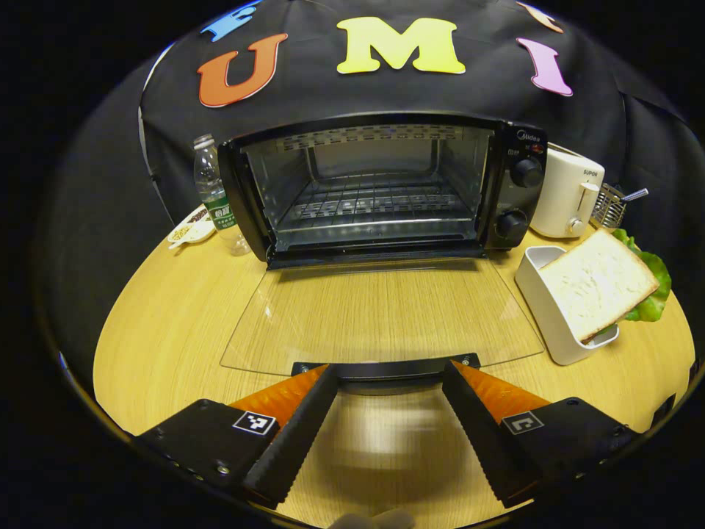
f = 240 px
Could you check which is nearer to the camera, the black electric oven at (380, 184) or the dark handle at (384, 369)? Answer in JSON.

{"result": "dark handle"}

I need to know if the white toaster at (568, 195) is closer than 11 cm to the camera. Answer in JSON.

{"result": false}

What's the spatial distance between the dark handle at (384, 369) and the white container at (551, 308) (cm)? Answer in JSON.

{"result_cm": 16.1}

Which has the larger distance to the camera, the surface at (509, 396) or the white container at (551, 308)? Answer in JSON.

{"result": "white container at (551, 308)"}

